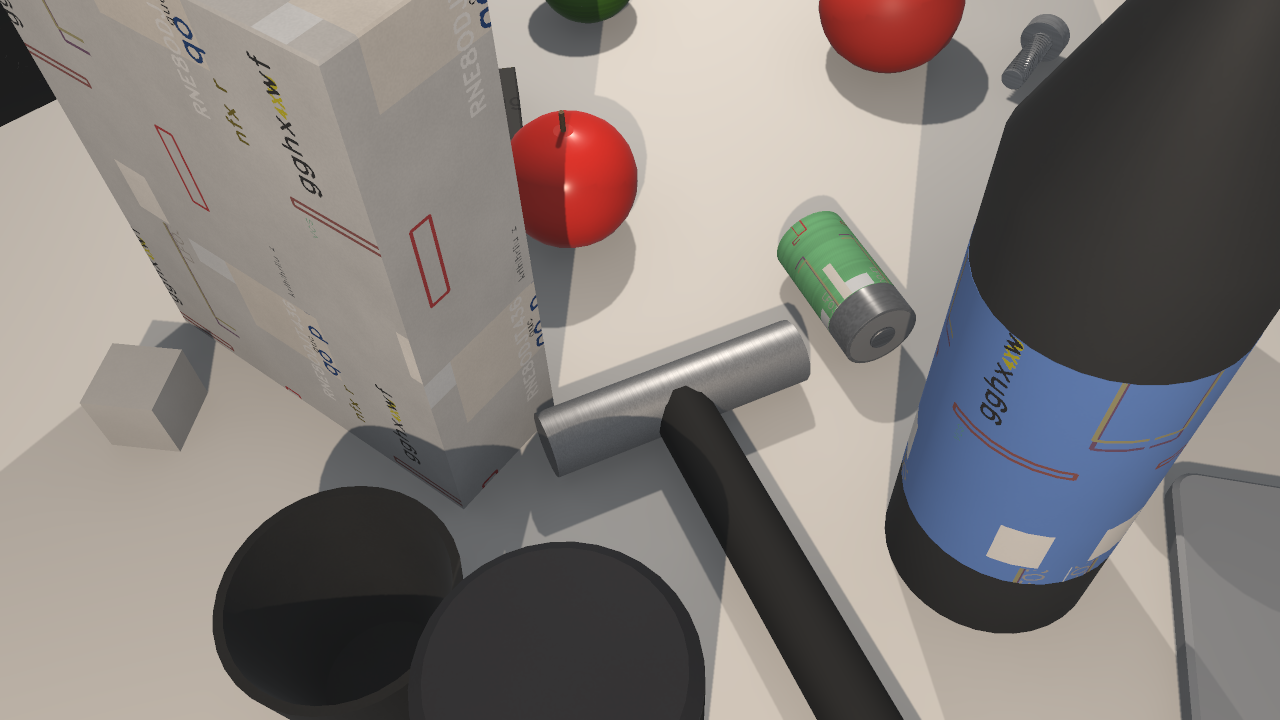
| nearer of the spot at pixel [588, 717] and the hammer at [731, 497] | The spot at pixel [588, 717]. |
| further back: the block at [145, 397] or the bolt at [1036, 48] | The bolt. |
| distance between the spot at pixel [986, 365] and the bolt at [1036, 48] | 0.330 m. |
